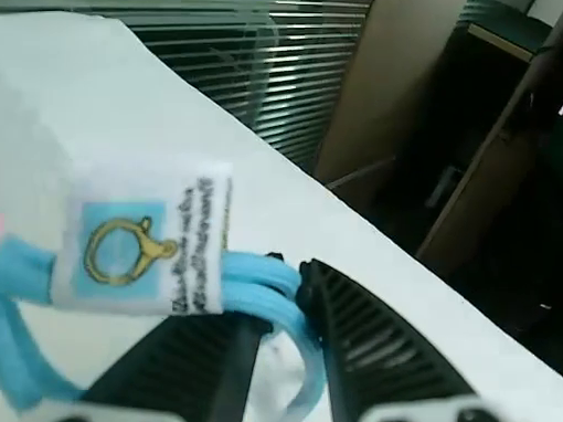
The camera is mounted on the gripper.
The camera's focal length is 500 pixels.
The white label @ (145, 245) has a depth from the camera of 0.096m.
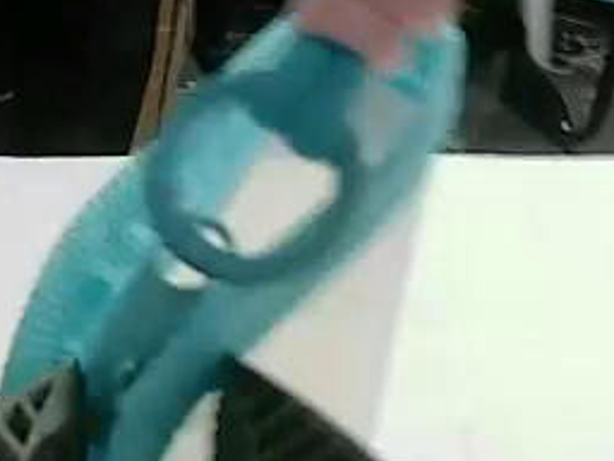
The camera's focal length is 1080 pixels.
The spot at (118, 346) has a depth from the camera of 0.142m.
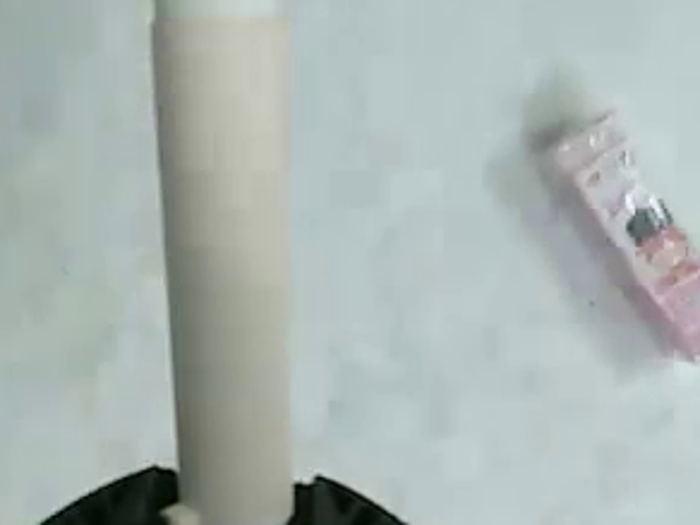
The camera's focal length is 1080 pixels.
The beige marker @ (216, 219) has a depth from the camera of 0.119m.
